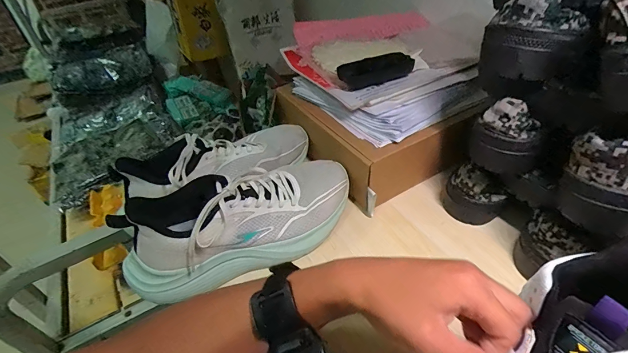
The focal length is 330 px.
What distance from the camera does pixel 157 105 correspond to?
1.37m

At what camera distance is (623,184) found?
26.0 cm

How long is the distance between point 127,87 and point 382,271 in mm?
1462

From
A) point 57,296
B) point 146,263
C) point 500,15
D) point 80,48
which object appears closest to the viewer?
point 500,15

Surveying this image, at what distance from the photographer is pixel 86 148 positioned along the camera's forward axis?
1116 millimetres

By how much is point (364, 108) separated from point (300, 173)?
4.96 inches

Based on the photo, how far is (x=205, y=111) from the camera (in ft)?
4.32

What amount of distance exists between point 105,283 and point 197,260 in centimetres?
56.6

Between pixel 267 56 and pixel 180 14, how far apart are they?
291 millimetres

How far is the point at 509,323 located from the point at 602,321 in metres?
0.07

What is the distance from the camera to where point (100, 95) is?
55.52 inches

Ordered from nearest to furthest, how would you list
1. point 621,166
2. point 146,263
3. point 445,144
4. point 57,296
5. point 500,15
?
point 621,166 → point 500,15 → point 146,263 → point 445,144 → point 57,296

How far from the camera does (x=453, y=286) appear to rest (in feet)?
0.73

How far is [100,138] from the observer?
110.6 centimetres

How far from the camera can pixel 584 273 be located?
0.821 ft

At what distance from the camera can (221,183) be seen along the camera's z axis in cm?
38.9

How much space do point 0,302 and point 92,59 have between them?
1337 mm

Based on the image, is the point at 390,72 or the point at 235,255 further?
the point at 390,72

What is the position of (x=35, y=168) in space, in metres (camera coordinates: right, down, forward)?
(-1.279, -0.035, 1.517)

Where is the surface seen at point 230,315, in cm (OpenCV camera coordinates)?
(-6.8, 11.5, 27.2)

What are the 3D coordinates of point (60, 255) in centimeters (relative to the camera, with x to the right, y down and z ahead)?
(-41.8, 13.0, 54.3)

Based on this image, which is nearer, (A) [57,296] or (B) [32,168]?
(A) [57,296]

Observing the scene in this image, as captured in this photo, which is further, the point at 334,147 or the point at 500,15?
the point at 334,147
